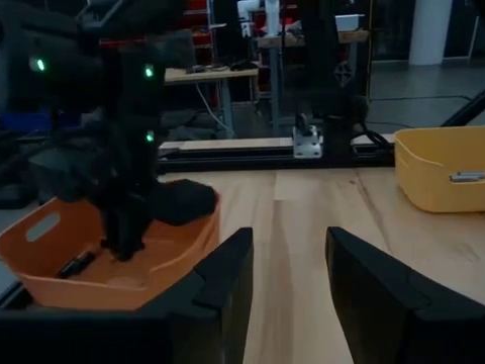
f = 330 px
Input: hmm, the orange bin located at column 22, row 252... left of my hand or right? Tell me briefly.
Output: Left, judging by the image.
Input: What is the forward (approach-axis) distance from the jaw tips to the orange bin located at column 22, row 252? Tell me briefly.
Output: Approximately 18.4 centimeters.
